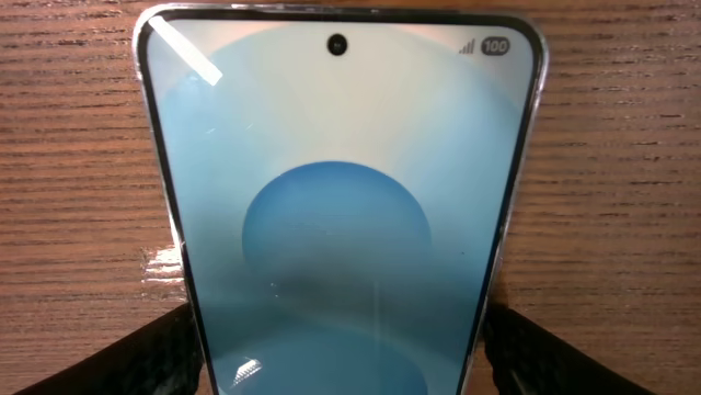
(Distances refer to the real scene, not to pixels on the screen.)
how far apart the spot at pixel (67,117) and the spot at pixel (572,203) 111 mm
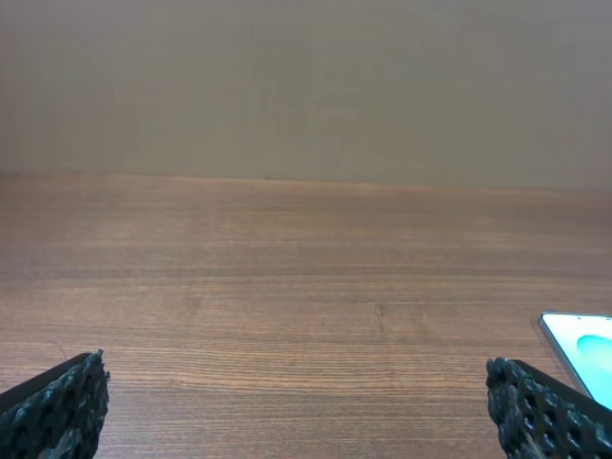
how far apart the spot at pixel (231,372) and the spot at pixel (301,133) 386 mm
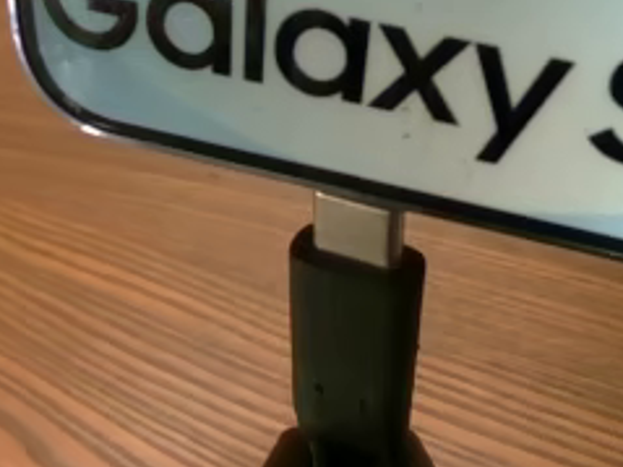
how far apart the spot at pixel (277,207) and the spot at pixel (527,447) 141 mm
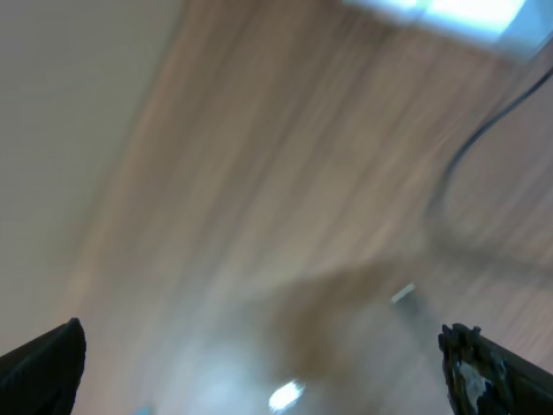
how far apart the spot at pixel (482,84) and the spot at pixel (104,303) 566 mm
